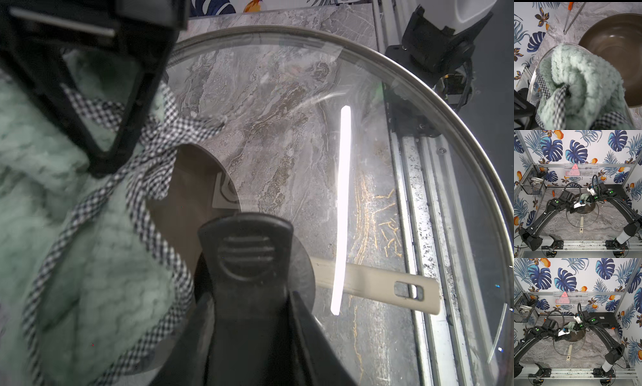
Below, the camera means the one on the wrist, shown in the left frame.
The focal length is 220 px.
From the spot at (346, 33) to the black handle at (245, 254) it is 22.4 in.
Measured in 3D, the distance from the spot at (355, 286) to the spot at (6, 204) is 10.6 in.
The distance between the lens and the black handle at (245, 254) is 3.2 in.
